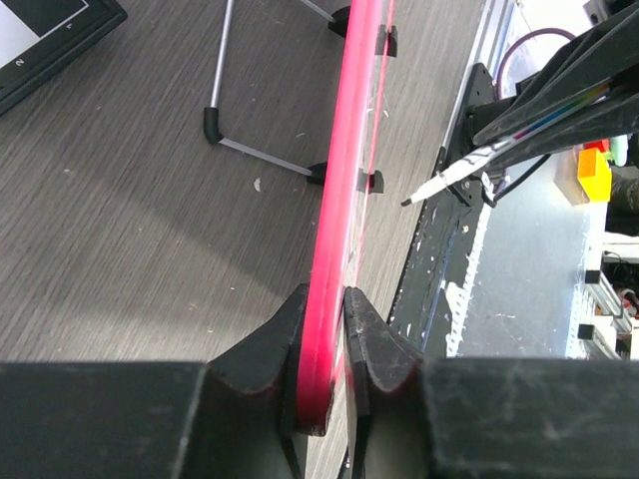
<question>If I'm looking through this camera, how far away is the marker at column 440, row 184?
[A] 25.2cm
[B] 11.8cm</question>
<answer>A</answer>
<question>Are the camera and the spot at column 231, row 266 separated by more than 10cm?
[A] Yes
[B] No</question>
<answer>A</answer>
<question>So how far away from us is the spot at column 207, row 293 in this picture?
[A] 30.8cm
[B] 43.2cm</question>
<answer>A</answer>
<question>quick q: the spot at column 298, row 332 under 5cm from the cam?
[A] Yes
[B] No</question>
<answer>B</answer>
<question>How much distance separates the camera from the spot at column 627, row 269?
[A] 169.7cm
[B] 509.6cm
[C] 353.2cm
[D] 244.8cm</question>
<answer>C</answer>
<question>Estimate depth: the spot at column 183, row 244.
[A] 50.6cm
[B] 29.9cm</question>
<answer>B</answer>
